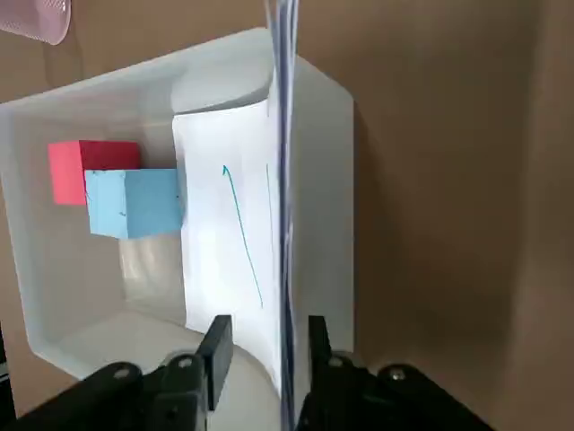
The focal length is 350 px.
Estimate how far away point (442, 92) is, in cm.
20.8
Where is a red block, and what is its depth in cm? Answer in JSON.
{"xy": [73, 157], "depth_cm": 32.9}
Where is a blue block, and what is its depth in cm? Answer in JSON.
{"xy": [132, 204], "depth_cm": 30.0}
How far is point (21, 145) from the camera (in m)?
0.33
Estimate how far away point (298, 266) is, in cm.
18.7
